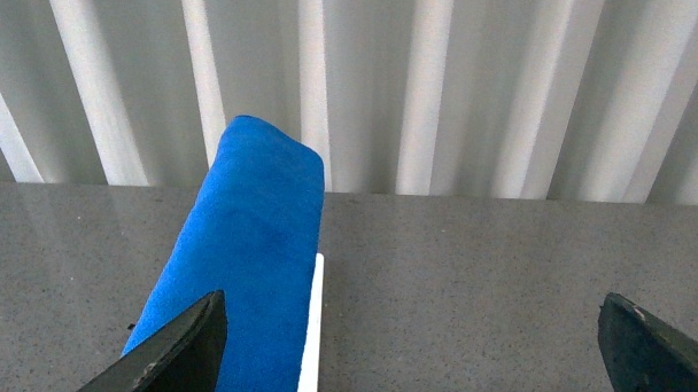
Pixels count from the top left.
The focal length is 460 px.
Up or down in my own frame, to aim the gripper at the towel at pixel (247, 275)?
down
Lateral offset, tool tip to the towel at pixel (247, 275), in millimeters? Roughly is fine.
left by 83 mm
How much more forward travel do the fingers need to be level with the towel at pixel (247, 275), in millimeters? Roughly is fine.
roughly 149 mm
